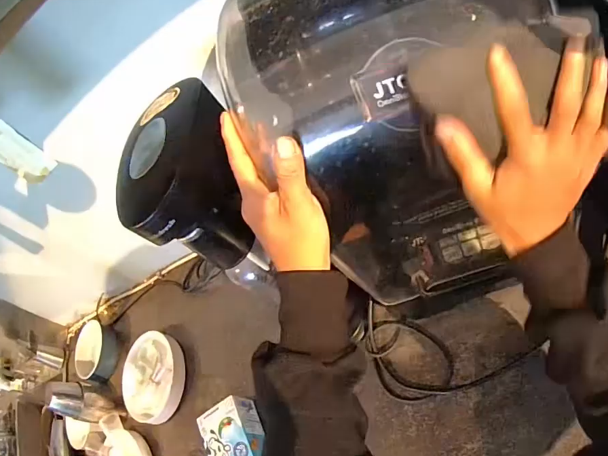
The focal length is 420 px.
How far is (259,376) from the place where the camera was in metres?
0.326

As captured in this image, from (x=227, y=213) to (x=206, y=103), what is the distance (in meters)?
0.108

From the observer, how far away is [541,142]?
0.242 m

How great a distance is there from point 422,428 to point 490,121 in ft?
1.373

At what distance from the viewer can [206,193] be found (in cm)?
38.9

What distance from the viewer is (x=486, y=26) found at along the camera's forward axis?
23.6cm

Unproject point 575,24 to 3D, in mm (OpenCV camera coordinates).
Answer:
(156, -141, 203)

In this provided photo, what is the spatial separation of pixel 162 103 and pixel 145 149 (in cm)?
6.3

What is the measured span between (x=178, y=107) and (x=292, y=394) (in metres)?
0.289

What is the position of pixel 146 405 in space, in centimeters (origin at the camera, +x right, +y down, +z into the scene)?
(-34.0, 32.7, 74.9)

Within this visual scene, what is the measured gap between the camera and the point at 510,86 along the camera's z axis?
23.2 cm

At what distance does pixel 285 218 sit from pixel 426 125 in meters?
0.121

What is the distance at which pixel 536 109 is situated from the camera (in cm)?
24.3

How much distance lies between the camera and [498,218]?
27.4 centimetres

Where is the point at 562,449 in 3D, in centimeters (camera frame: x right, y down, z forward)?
(30.7, 27.4, 38.8)

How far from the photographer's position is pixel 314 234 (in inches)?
12.57

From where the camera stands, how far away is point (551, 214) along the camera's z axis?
10.45 inches
